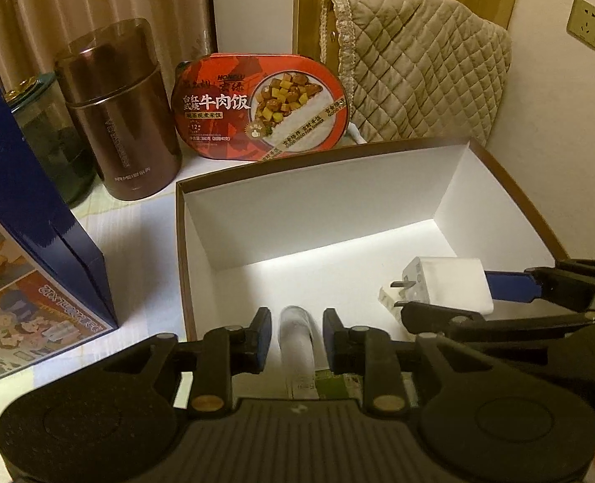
The distance from the camera to the surface at column 170, row 23 is 35.2in.
In the real scene, the surface at column 409, row 362 and the surface at column 383, row 261 are separated by 8.2in, point to point.
The camera depth at the surface at column 339, row 363 is 3.9in.
Comparing the surface at column 383, row 261 with the surface at column 45, row 207, the object at greater depth is the surface at column 383, row 261.
From where the picture was taken, the surface at column 366, row 96 is about 16.6in away.
The z-distance from the camera to the surface at column 409, row 362 is 3.5in.
